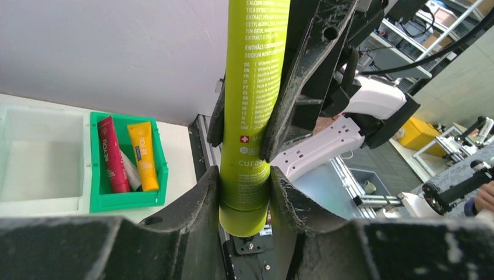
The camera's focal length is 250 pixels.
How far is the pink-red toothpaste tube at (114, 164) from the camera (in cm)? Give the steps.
Real span ~ 14.1 cm
Edge pixels: (103, 119), (121, 192)
Apparent span = sqrt((121 - 103)**2 + (192 - 119)**2) = 75 px
Depth = focal length * real span / apparent span = 250 * 14.1 / 75 = 47.0 cm
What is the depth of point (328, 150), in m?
0.481
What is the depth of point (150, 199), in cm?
45.1
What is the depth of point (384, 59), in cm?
86.9
